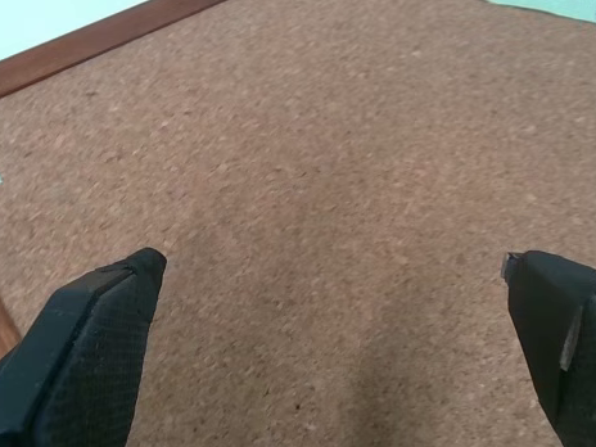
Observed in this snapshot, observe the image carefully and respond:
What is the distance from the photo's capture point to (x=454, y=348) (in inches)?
6.43

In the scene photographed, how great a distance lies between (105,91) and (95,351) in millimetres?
163

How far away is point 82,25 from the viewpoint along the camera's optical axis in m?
0.238

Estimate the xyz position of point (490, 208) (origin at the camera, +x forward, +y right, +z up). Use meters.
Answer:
(0.193, 0.073, 0.006)

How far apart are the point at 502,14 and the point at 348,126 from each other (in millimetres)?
114

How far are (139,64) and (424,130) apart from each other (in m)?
0.124

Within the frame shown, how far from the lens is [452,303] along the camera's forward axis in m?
0.171

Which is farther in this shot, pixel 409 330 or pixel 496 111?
pixel 496 111

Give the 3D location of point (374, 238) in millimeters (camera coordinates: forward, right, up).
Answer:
(182, 27, -5)

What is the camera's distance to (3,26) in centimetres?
23.2

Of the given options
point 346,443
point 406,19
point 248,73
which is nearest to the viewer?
point 346,443

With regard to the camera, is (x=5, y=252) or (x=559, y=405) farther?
(x=5, y=252)

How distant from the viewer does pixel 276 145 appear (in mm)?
200

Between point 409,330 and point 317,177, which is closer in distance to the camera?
point 409,330

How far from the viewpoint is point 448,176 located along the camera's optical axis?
19.9 cm

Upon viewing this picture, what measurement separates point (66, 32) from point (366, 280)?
18.2cm

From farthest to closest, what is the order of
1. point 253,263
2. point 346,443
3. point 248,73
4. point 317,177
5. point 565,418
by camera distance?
point 248,73, point 317,177, point 253,263, point 346,443, point 565,418

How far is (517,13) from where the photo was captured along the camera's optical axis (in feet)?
0.838

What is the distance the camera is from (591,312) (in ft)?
0.239

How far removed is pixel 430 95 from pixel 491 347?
0.111 m

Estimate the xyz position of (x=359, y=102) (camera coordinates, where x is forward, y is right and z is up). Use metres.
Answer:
(0.216, 0.026, 0.051)

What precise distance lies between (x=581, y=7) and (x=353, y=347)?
0.223 meters

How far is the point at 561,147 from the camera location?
212 mm
